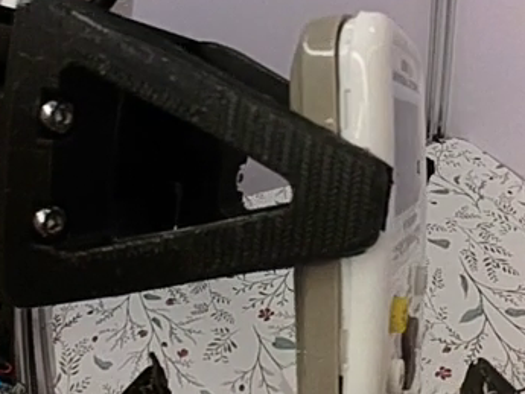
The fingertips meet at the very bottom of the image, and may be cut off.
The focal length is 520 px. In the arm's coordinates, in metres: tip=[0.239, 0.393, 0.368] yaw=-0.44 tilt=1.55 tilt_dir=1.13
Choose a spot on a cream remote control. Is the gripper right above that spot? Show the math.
Cream remote control: pixel (358, 87)
Going straight down, the gripper lands at: (314, 388)
Error right in the image ≈ 0.010 m
Error up in the image ≈ 0.024 m
Image right, in the arm's axes = (cos(yaw), sin(yaw)) = (cos(-0.44), sin(-0.44)) = (0.905, -0.426)
Image up, in the arm's axes = (-sin(yaw), cos(yaw)) = (0.426, 0.905)
Move = error right * image right + error up * image up = 0.010 * (0.905, -0.426) + 0.024 * (0.426, 0.905) = (0.019, 0.017) m
New position = tip + move = (0.239, 0.393) + (0.019, 0.017) = (0.258, 0.410) m
Length of the move = sqrt(0.019^2 + 0.017^2) = 0.025 m
Lined up (within 0.02 m)? 0.025 >= 0.02, so no
